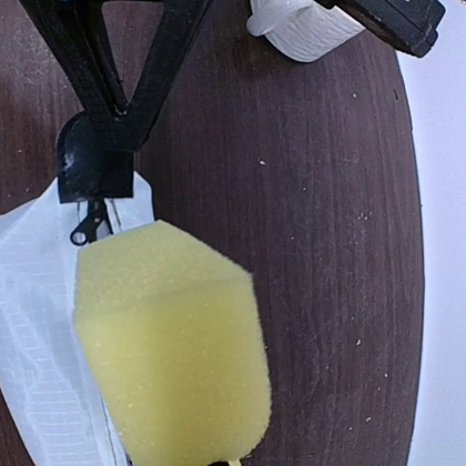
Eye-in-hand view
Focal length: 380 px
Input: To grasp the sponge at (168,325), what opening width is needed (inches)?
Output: It's about 1.3 in across.
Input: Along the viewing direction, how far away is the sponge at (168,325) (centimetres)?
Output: 6.6 cm from the camera.
